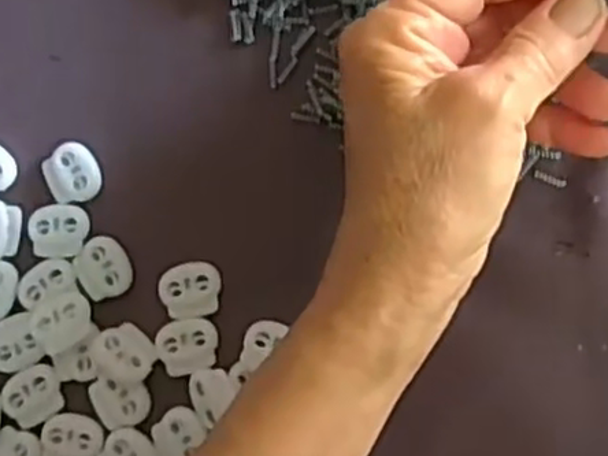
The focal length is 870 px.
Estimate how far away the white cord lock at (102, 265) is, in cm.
31.6
